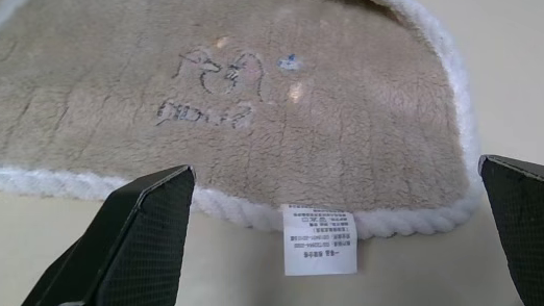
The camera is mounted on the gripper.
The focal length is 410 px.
<question>Let's figure out how wide the label is. (Unit: meters)</question>
<answer>Roughly 0.025 meters</answer>
